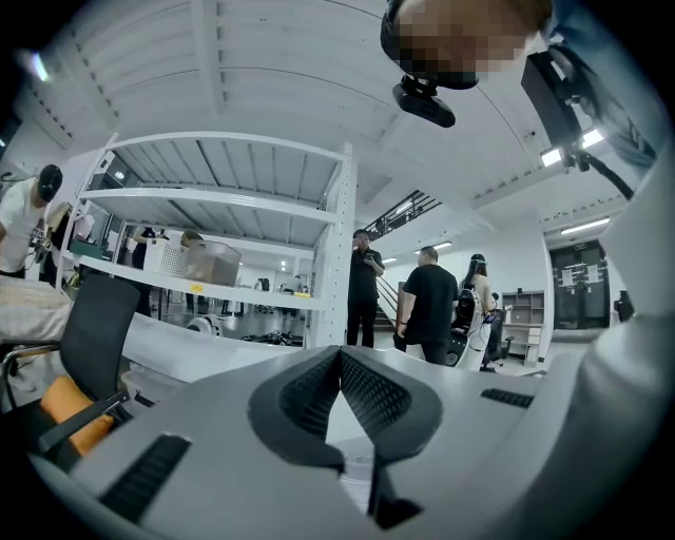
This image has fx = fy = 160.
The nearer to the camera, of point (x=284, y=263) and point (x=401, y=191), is point (x=401, y=191).
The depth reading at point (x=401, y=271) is 5.07 meters.
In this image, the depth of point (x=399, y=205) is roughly 4.19 meters.
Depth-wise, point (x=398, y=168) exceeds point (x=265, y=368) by 1.63 meters.
